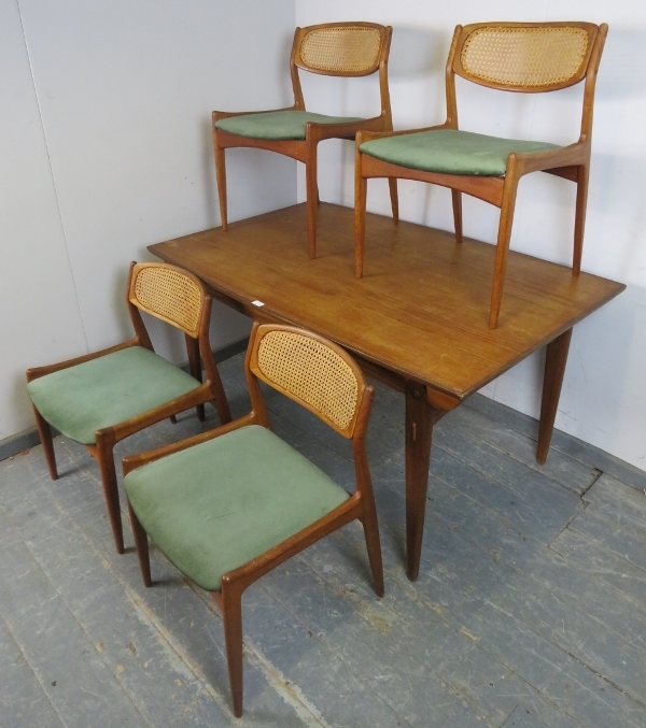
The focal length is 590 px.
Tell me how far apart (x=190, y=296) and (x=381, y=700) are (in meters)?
1.10

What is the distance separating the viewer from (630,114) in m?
1.51

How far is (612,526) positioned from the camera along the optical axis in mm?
1687

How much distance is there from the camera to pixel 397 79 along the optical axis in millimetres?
1998

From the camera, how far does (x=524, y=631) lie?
4.59 ft

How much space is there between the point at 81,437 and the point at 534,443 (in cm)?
142

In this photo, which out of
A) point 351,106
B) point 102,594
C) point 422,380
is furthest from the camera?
point 351,106

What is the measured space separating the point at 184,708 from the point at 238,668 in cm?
20

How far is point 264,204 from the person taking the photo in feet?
7.88

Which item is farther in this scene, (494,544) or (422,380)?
(494,544)

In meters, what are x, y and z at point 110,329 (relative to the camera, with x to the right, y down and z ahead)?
(-0.75, -0.12, 2.10)

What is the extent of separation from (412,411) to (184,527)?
541 millimetres

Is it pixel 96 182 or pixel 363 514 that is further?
pixel 96 182

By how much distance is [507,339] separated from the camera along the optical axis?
139 cm

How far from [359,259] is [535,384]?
0.75 m

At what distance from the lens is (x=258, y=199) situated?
2.37 meters

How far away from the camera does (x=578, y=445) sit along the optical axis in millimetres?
1923

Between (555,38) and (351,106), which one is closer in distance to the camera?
(555,38)

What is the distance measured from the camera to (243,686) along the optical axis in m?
1.29

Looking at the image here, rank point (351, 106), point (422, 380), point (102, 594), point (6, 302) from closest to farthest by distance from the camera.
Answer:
point (422, 380) → point (102, 594) → point (6, 302) → point (351, 106)

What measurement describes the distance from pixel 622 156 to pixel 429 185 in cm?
63

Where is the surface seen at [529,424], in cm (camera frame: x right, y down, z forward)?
(71, 21, 204)

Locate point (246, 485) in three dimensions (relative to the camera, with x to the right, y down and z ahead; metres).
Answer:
(-0.16, 0.26, 1.27)
